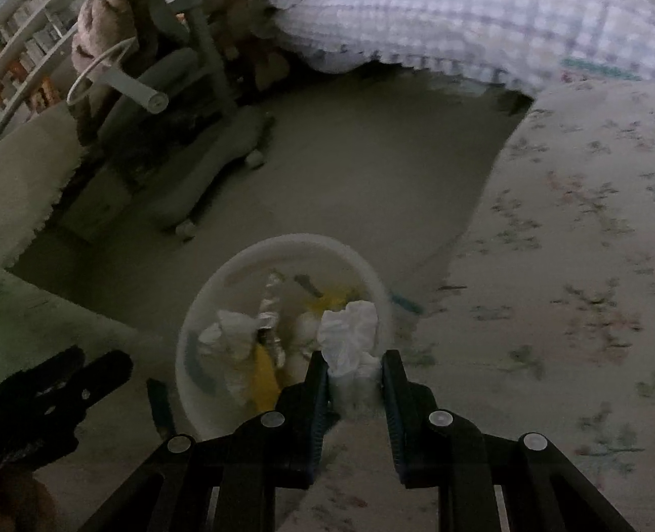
how far away is the spot at 416,526 from the camera in this shot Answer: Depth: 106 millimetres.
What distance is the spot at 146,208 from the camera at? Answer: 977 millimetres or so.
Distance from camera to the spot at 364,477: does it exceed 60 millimetres? Answer yes or no. Answer: Yes.
Distance to the spot at 164,307 exceeds distance to the spot at 210,311 by how much? Answer: 508 millimetres more distance.
Which is further off, the spot at 429,169 or the spot at 116,450? Answer: The spot at 429,169 sits farther back.
